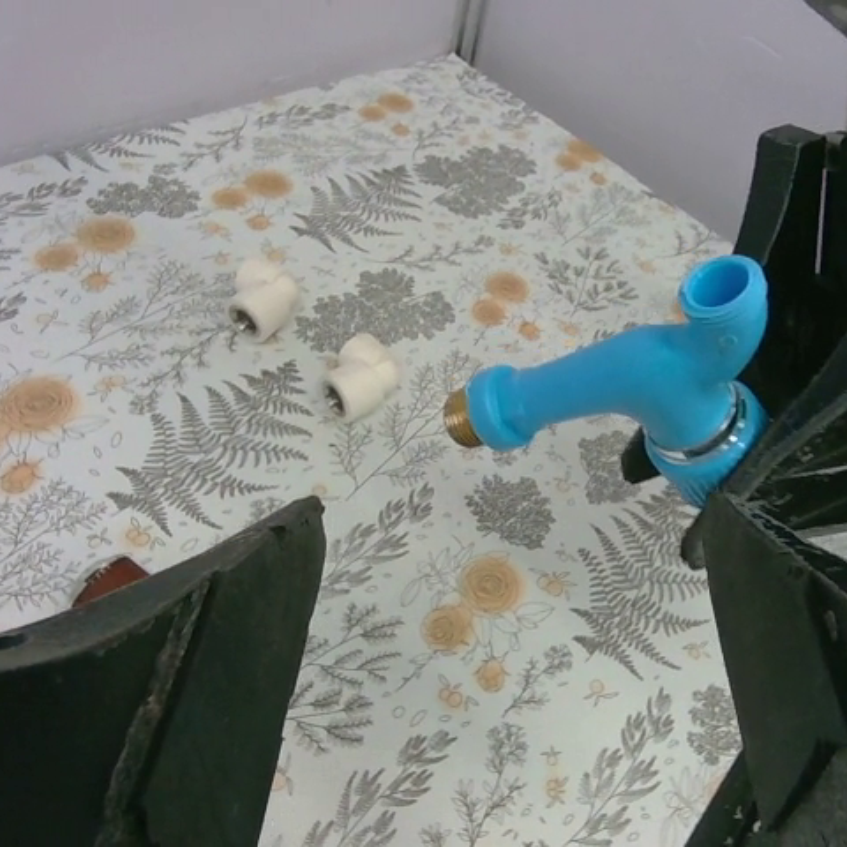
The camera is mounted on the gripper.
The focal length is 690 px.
**Question:** Should a rope on the blue faucet be pulled rightwards to centre it in the frame?
**Answer:** no

**Question:** Suppose the white stubby fitting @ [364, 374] is dragged straight away from the blue faucet. Which way does it move in the camera's view, left or right?
**Answer:** left

**Question:** Would a student be correct in claiming the camera is closer to the blue faucet than to the white stubby fitting?
**Answer:** yes

